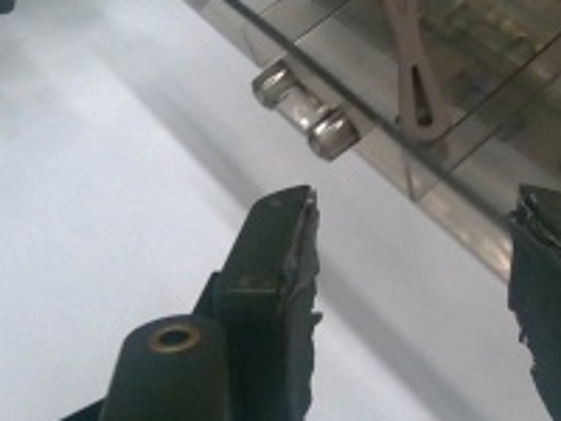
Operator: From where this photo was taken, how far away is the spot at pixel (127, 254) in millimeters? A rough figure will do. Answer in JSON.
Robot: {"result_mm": 260}
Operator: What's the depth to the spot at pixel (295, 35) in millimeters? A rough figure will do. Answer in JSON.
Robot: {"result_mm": 296}
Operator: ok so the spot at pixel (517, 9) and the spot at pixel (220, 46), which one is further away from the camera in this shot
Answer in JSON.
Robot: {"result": "spot at pixel (220, 46)"}
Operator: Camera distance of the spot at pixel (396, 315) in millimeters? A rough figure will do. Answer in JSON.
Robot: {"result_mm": 217}
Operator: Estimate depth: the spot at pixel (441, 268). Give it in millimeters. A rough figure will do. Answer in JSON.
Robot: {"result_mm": 221}
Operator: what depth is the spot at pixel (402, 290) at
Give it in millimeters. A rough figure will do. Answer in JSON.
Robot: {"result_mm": 221}
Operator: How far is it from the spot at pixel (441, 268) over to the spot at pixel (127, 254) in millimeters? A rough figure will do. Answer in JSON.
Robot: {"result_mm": 127}
